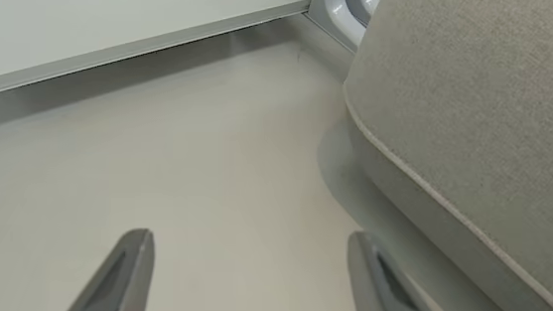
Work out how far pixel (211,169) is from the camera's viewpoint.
56.3 cm
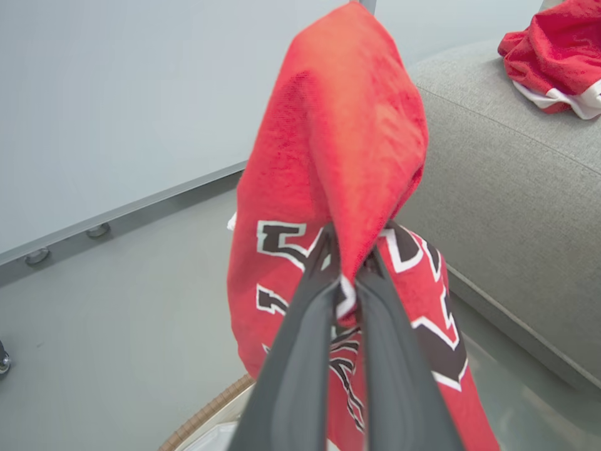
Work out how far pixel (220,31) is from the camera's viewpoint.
47.5 cm
